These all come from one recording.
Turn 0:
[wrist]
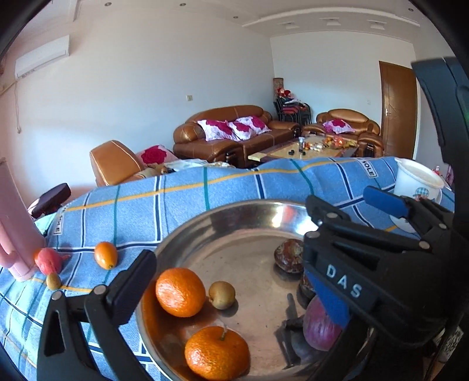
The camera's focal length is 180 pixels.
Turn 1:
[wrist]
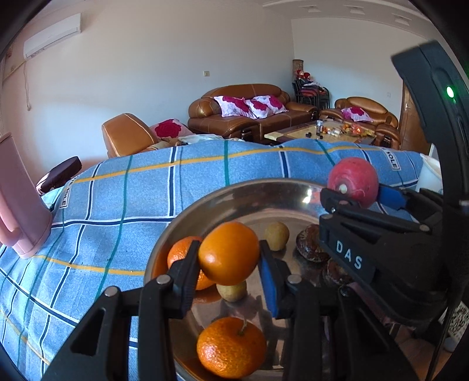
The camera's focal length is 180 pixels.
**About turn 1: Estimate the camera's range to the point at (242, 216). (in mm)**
213 mm.

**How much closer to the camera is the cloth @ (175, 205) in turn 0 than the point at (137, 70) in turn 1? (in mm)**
1348 mm.

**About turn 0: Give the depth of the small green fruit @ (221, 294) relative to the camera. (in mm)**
144 mm.

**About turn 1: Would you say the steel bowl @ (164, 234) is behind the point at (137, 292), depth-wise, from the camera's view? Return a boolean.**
True

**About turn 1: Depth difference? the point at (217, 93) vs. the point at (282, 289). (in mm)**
2184 mm.

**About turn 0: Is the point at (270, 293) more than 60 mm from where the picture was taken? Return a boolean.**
True

